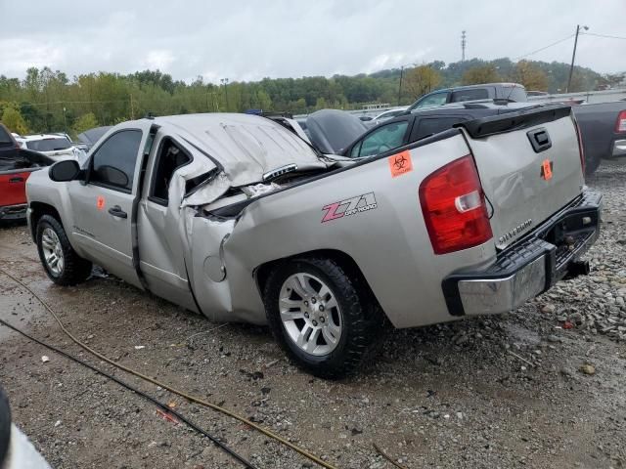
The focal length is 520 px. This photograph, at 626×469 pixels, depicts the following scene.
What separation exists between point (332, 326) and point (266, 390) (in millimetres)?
565

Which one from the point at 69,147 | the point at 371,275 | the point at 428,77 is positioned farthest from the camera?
the point at 428,77

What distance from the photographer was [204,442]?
2.67 metres

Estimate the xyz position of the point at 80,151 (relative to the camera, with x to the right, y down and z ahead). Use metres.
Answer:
(-6.53, -2.33, 14.59)

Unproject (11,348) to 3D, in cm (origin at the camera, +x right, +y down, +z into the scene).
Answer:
(-233, 88, 400)

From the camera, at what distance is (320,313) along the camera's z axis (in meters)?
3.02

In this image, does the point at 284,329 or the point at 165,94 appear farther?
the point at 165,94

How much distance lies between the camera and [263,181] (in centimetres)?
378

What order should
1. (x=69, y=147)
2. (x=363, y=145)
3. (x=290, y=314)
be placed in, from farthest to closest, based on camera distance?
1. (x=69, y=147)
2. (x=363, y=145)
3. (x=290, y=314)

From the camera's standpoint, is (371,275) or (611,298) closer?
(371,275)

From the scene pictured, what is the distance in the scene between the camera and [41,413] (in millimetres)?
3029

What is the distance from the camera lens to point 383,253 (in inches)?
102

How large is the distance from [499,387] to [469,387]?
17cm

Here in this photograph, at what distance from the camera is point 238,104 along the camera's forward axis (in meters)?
74.0

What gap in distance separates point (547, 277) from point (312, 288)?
127 cm

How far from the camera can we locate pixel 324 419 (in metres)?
2.79

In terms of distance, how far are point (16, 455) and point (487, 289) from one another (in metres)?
1.93

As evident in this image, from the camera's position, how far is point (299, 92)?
73.4 metres

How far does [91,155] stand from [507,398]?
384 cm

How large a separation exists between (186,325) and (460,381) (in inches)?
84.3

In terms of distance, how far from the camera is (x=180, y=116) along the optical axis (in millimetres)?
4227

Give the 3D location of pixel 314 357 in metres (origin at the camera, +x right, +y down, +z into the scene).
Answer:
(0.01, 0.73, 3.10)
